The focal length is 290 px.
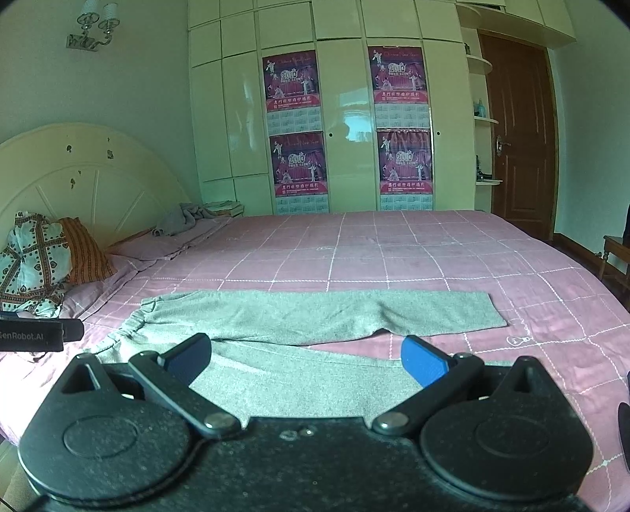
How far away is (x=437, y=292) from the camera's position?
0.632 metres

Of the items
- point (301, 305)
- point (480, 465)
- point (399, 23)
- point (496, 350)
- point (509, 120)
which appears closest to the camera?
point (480, 465)

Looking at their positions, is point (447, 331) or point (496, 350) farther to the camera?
point (447, 331)

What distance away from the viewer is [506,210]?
7.812ft

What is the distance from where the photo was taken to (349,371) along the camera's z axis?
1.414ft

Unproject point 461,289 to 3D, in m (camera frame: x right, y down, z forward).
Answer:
(0.354, 0.049, 0.628)

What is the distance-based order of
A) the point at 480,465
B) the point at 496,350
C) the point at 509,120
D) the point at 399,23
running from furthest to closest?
1. the point at 509,120
2. the point at 399,23
3. the point at 496,350
4. the point at 480,465

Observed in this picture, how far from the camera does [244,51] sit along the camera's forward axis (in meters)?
1.765

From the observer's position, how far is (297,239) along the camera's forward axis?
118.3 centimetres

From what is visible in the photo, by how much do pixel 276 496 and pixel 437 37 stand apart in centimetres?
250.0

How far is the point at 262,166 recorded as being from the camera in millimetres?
2114

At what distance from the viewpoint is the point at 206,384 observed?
1.386ft

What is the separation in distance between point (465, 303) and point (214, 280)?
674 mm

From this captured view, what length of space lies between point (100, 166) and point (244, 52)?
1408mm

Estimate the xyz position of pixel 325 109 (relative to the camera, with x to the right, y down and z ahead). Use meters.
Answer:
(0.111, -1.144, 1.906)

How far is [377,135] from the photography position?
1934 mm

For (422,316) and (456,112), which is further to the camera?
(456,112)

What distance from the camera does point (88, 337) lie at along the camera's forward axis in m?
0.573

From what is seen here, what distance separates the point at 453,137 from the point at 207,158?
189.9cm

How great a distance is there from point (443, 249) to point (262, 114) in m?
1.721

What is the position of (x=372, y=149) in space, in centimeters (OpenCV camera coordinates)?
(44.7, -86.0, 197.7)

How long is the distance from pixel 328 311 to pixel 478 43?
2.827 meters

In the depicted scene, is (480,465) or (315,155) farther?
(315,155)
